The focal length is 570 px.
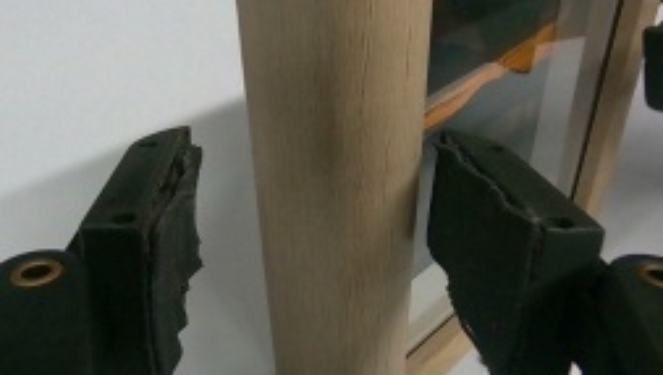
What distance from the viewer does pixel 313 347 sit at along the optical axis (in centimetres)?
11.4

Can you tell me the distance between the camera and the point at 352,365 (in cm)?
12.0

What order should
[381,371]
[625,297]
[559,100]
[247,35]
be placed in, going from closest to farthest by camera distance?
[625,297] < [247,35] < [381,371] < [559,100]

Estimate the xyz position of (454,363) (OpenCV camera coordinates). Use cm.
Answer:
(3.3, 4.8, 16.3)

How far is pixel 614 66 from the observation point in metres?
0.159

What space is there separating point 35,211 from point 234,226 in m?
0.061

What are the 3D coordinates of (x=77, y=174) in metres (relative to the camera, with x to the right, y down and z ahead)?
(-0.082, -0.004, 0.176)

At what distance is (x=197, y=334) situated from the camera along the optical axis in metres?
0.156

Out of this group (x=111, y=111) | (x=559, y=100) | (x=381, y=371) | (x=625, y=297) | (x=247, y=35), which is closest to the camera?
(x=625, y=297)

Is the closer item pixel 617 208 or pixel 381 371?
pixel 381 371

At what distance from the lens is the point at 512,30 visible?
137mm

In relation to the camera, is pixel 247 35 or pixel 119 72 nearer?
pixel 247 35

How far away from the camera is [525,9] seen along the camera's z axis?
0.432ft

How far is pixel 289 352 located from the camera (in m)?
0.126

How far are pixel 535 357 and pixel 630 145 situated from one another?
0.213m

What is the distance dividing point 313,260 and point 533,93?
0.088 metres

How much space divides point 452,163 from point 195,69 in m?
0.157

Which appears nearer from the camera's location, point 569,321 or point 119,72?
point 569,321

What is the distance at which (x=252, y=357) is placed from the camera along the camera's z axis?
0.513 ft

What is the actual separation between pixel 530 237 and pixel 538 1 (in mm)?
83

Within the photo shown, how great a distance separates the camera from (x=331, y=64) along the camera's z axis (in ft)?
0.283

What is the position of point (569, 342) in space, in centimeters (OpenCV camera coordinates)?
(2.9, 1.9, 7.6)

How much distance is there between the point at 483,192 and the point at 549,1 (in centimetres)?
8.2
